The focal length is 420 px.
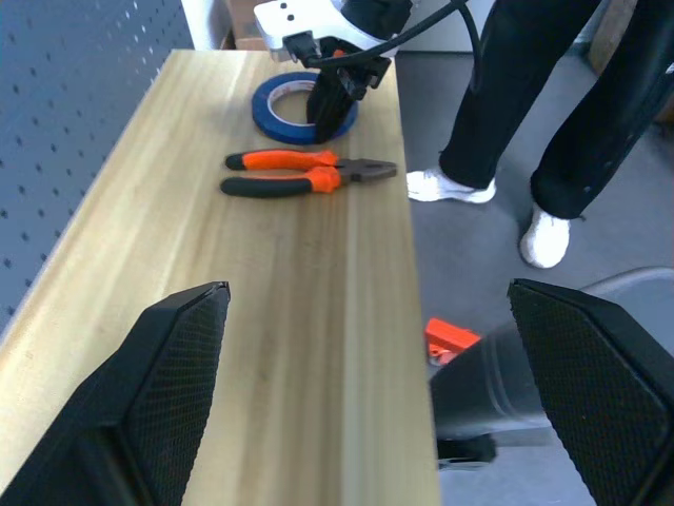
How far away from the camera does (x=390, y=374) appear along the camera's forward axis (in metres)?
0.26

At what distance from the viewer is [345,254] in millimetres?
322

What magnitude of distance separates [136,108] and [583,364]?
0.48 metres

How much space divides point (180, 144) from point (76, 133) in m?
0.09

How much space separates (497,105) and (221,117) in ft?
2.36

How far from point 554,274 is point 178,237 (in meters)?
1.02

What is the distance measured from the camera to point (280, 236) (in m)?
0.33

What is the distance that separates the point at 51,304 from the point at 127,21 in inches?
11.96

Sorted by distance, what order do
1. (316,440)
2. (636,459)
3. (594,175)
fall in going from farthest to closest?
(594,175) → (316,440) → (636,459)

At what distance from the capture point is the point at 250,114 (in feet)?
1.45

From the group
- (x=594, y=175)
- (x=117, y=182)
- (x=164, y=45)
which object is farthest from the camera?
(x=594, y=175)

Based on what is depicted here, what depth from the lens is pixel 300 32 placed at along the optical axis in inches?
12.39

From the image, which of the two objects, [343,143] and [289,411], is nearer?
[289,411]

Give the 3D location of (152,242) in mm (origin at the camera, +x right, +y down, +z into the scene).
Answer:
(-147, -10, 328)

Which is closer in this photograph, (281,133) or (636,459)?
(636,459)

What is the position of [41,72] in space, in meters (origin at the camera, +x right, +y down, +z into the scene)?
(-0.216, -0.134, 0.299)

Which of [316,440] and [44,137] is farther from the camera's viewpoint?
[44,137]

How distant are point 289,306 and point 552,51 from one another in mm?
828

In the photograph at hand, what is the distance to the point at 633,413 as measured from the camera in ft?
0.20

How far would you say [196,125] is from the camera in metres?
0.43

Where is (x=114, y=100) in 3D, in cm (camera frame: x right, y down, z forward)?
(-21.5, -15.0, 39.7)

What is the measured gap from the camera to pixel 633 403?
6.3 centimetres

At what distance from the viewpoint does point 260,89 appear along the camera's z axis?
45.3 cm
